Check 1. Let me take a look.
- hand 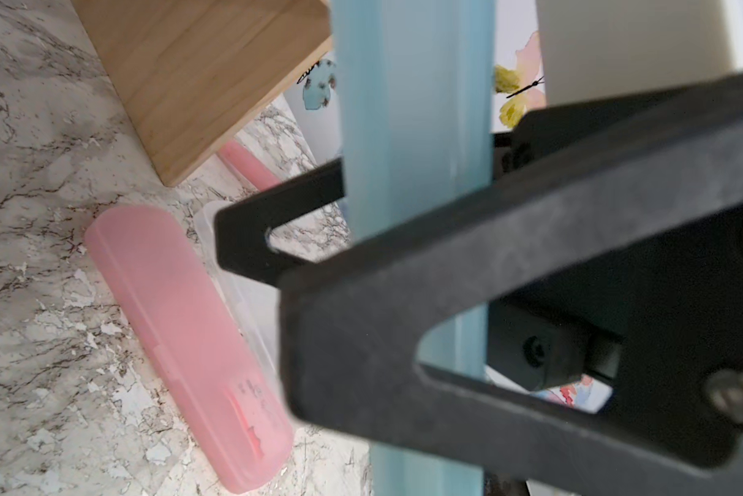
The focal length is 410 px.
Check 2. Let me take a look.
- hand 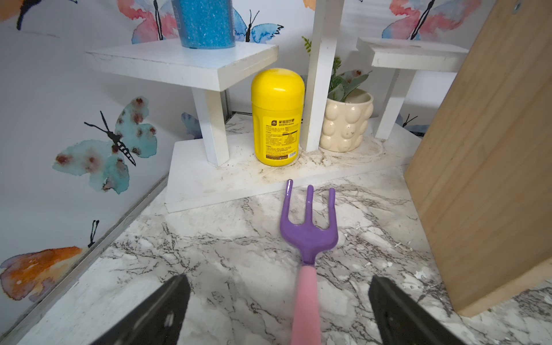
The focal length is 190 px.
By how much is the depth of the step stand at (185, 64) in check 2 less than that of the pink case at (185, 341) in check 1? 5.3 inches
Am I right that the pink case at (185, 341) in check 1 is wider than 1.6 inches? yep
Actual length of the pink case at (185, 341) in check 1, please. 8.7 inches
